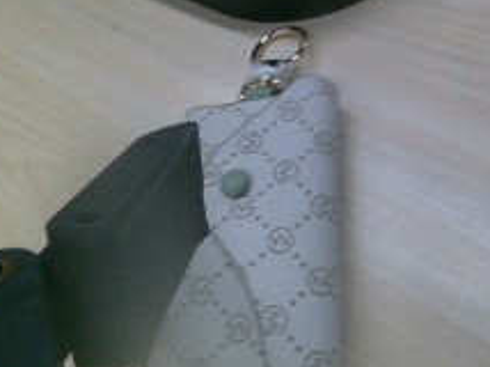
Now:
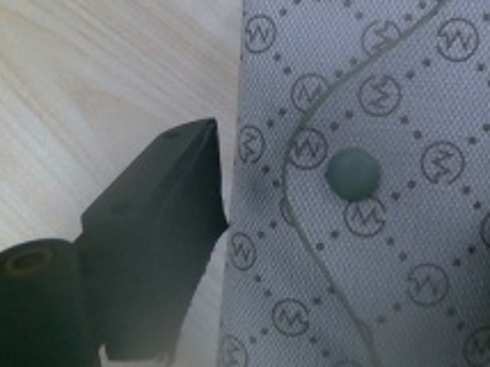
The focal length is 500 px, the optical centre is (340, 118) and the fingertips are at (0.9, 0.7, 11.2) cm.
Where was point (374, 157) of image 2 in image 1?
[247, 173]
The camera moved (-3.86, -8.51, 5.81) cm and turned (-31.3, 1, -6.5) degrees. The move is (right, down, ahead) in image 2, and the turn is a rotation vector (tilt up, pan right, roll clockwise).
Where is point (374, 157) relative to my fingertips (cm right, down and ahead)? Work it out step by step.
Match in image 1: (247, 173)
Lens distortion: small
With the camera's turn undone = (247, 173) rotated by (31.3, -1, 6.5) degrees = (238, -129)
Shift in y = -129 - 157 = -286 px
Pixels from centre = -129 - 118 = -247 px
Depth = (focal length * move down - pixels from centre * move ahead) / shift = (500 * (-8.51) - (-247) * 5.81) / (-286) = (-4255 - (-1435.07)) / (-286) = -2819.93 / (-286) = 9.9 cm
Right of the camera = (x - centre x) * depth / focal length = (374 - 340) * 9.9 / 500 = 0.7 cm
Down from the camera = (y - centre y) * depth / focal length = (157 - 118) * 9.9 / 500 = 0.8 cm
From the fingertips = (right, down, depth) - fingertips = (0.7, 0.8, 9.9) - (0.9, 0.7, 11.2) = (-0.2, 0.1, -1.3) cm
Between the fingers? yes
